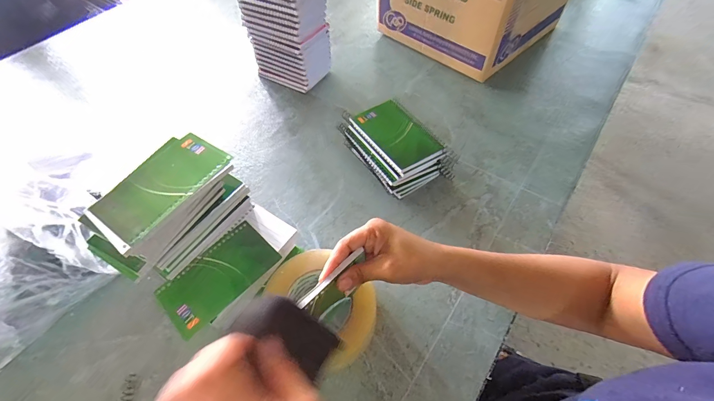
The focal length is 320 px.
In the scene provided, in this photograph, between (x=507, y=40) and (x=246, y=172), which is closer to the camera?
(x=246, y=172)

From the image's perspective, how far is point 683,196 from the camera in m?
1.563

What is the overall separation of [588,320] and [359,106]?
483 mm

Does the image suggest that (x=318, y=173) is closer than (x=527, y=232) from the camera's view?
No

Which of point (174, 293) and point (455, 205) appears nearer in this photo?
point (174, 293)

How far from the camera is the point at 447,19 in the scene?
1.969 feet

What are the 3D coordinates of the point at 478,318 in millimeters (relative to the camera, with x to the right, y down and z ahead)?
(147, 143, 393)

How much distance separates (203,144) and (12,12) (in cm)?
171.0

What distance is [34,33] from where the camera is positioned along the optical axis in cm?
140.4

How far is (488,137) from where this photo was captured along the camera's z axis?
549mm

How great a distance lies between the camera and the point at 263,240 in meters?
0.403

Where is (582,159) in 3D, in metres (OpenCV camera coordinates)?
(0.379, -0.070, 0.544)

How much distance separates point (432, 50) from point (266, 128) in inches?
15.11

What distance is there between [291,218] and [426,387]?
282 mm

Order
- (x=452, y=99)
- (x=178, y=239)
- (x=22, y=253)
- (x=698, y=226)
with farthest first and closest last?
(x=698, y=226) → (x=452, y=99) → (x=22, y=253) → (x=178, y=239)

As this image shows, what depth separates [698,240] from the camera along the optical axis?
1515 mm

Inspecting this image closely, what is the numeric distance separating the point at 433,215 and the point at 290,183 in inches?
8.93

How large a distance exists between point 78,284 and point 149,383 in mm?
165

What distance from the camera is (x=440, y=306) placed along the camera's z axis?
0.406 meters

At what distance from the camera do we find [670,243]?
1526 mm

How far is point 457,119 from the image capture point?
0.580m

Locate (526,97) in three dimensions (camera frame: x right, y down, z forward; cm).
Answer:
(32.0, -19.4, 61.0)

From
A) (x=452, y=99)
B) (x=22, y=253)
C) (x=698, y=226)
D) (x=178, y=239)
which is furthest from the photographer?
(x=698, y=226)
